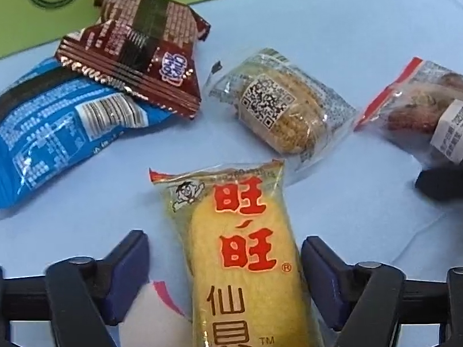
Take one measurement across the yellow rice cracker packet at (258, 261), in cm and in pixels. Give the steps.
True span ≈ 3.5 cm
Opposite edges: (190, 276), (297, 253)
Apparent span = sqrt((297 - 190)^2 + (276 - 253)^2) = 109 px
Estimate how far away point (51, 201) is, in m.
0.176
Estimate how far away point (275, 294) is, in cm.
12.5
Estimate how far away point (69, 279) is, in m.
0.089
